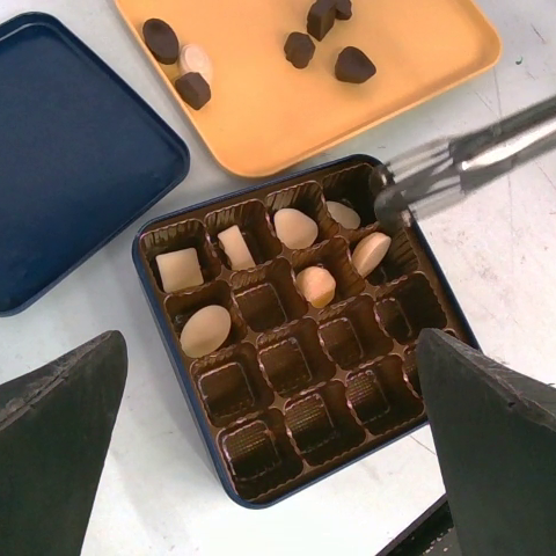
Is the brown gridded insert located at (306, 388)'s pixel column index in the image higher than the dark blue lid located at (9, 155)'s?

yes

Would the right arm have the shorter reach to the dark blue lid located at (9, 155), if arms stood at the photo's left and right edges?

no

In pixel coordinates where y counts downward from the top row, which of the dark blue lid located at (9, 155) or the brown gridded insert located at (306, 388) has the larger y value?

the brown gridded insert

